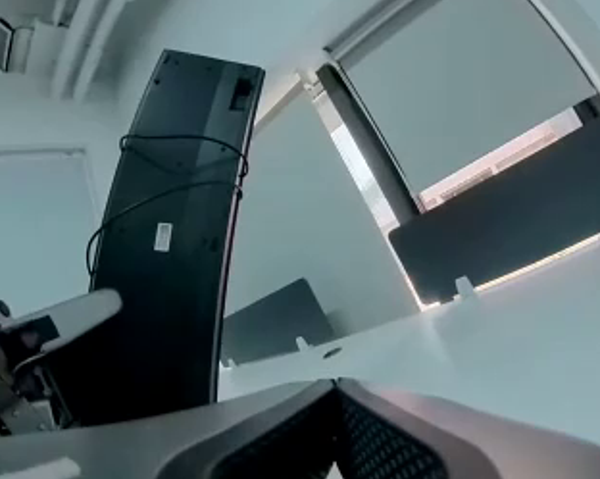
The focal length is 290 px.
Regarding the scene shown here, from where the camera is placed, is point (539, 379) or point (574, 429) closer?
point (574, 429)

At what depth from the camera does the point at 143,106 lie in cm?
30.0

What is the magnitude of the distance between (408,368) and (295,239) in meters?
0.801

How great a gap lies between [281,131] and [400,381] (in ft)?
3.389

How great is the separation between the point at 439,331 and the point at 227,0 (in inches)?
59.32

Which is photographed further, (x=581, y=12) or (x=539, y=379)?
(x=581, y=12)

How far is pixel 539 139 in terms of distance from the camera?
0.737 m

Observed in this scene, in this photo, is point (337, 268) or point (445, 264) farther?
point (337, 268)

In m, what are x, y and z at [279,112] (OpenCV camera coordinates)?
(-0.094, -0.528, 1.168)

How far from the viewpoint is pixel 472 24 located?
714mm

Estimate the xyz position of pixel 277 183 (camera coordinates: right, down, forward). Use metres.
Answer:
(-0.096, -0.236, 1.232)

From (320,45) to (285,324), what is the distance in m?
1.069

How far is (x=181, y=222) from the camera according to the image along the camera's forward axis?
0.899 ft

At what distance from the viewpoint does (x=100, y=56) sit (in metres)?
1.669

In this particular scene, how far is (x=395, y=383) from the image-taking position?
467mm

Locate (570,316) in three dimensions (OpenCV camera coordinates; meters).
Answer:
(0.397, 0.118, 0.314)

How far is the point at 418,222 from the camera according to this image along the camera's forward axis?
0.700m

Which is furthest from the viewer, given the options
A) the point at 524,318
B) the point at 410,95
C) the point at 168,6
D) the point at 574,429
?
the point at 168,6

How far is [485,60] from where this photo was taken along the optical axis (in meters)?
0.719

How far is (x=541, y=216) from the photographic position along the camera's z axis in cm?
51.6

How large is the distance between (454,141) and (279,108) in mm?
713

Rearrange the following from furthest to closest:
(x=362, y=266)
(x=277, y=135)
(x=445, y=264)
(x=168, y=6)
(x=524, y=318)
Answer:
(x=168, y=6) > (x=277, y=135) > (x=362, y=266) > (x=445, y=264) > (x=524, y=318)

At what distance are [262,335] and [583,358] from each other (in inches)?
43.60
